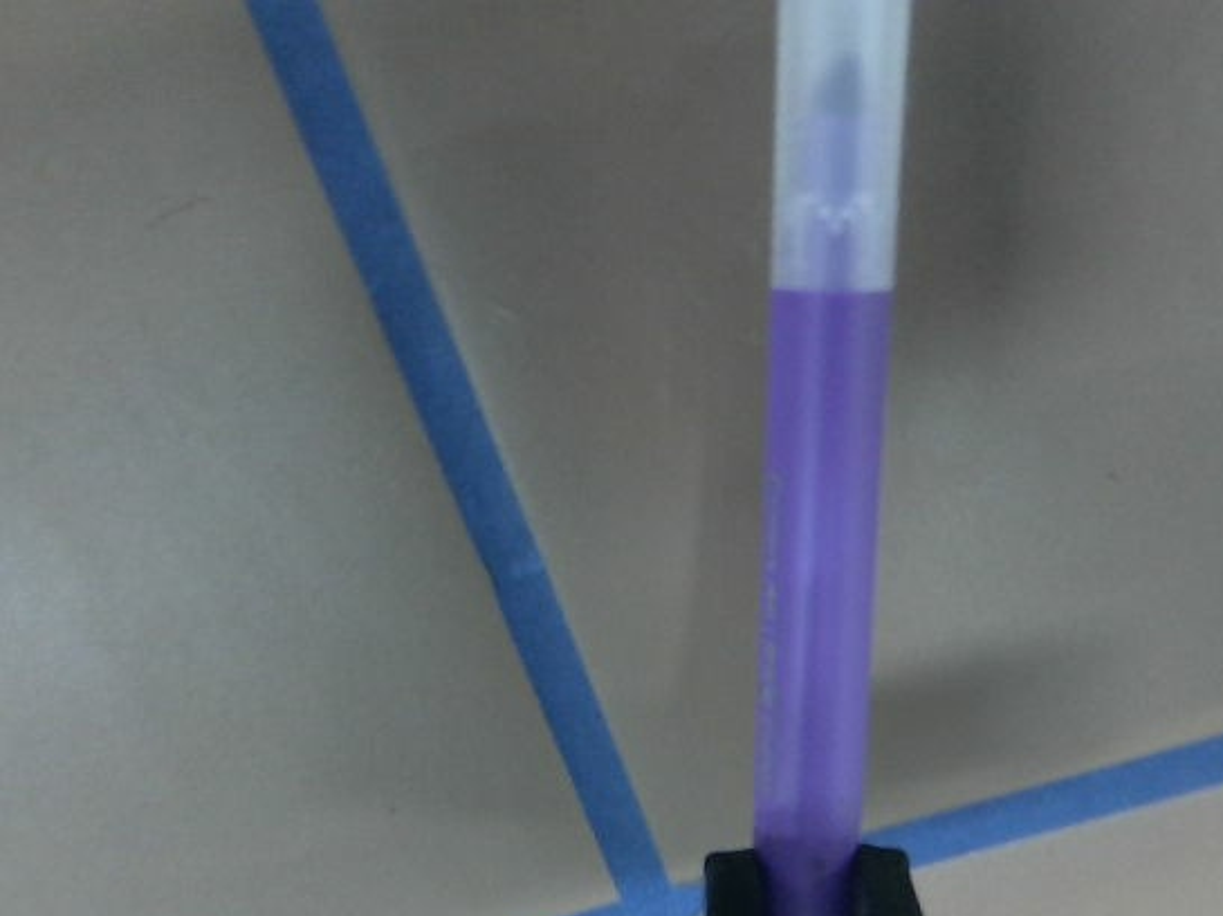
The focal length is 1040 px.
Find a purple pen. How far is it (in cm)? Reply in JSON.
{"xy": [840, 46], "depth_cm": 12.3}
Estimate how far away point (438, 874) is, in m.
0.207
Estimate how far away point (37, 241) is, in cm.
17.9
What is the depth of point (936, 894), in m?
0.208
